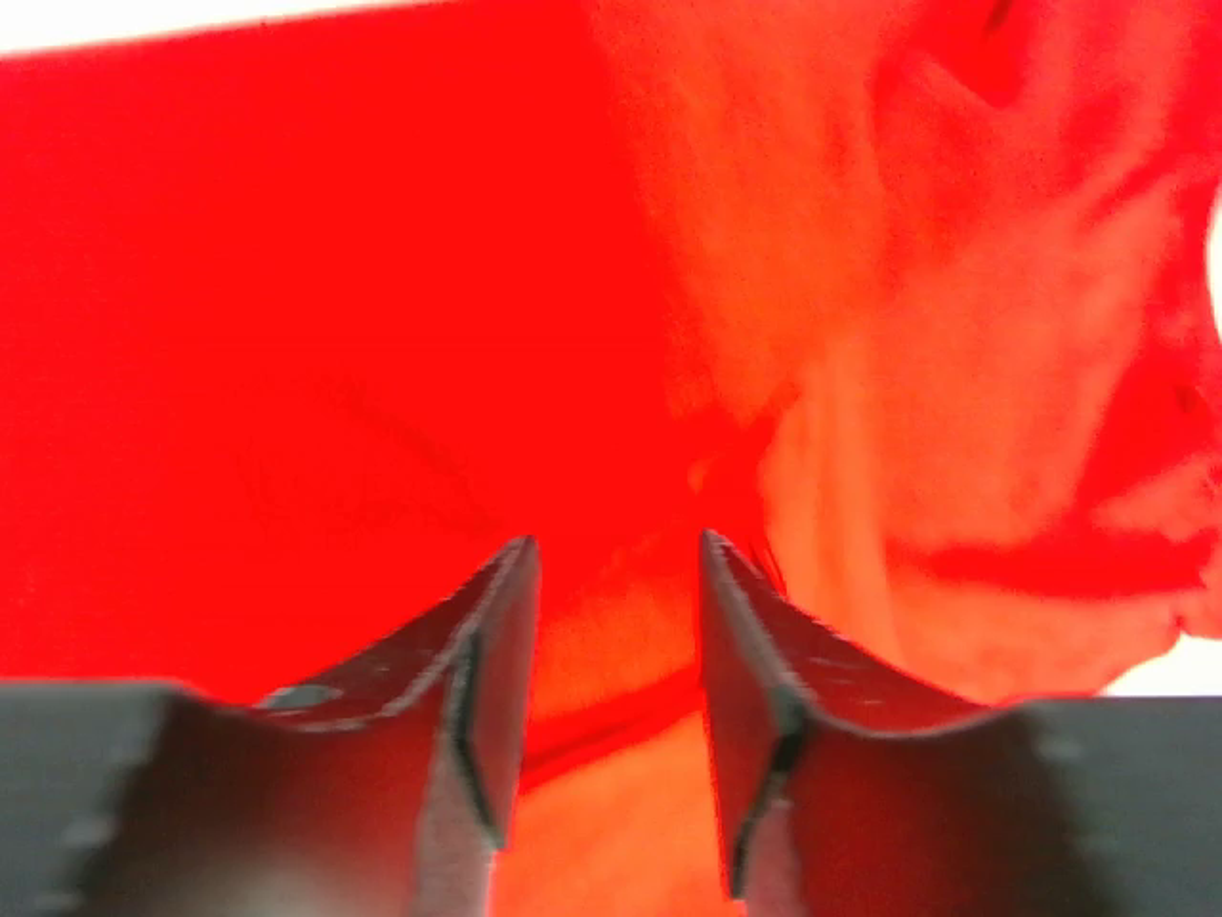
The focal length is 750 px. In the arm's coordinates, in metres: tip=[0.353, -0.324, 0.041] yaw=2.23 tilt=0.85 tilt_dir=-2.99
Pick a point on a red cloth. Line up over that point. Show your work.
Red cloth: at (384, 295)
Going straight down, the gripper lands at: (565, 529)
Gap right in the picture ≈ -0.038 m
Gap up in the picture ≈ 0.051 m
Picture right, in the arm's axes = (cos(yaw), sin(yaw)) = (cos(2.23), sin(2.23)) = (-0.612, 0.790)
Picture up, in the arm's axes = (-sin(yaw), cos(yaw)) = (-0.790, -0.612)
Move = gap right * picture right + gap up * picture up = -0.038 * (-0.612, 0.790) + 0.051 * (-0.790, -0.612) = (-0.017, -0.061) m
Target = tip + move = (0.353, -0.324) + (-0.017, -0.061) = (0.336, -0.385) m
Length of the move = sqrt((-0.017)^2 + (-0.061)^2) = 0.063 m
Lined up before moving (within 0.02 m)? 0.063 >= 0.02, so no
